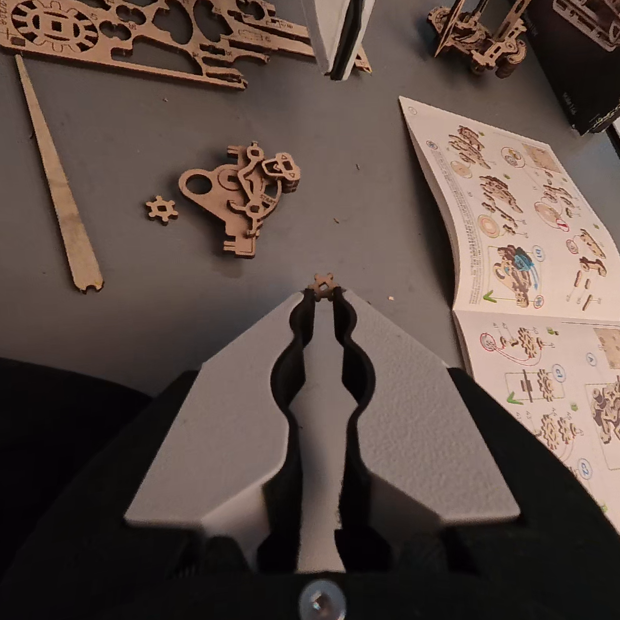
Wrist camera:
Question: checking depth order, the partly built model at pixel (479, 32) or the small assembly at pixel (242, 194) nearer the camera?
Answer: small assembly

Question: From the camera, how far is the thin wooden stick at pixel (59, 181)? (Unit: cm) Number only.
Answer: 15.2

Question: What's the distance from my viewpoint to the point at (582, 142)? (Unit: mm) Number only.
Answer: 337

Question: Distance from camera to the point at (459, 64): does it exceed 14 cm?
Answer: Yes

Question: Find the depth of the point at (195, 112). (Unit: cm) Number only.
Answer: 19.4

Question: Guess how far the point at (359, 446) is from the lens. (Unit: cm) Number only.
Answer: 7.5

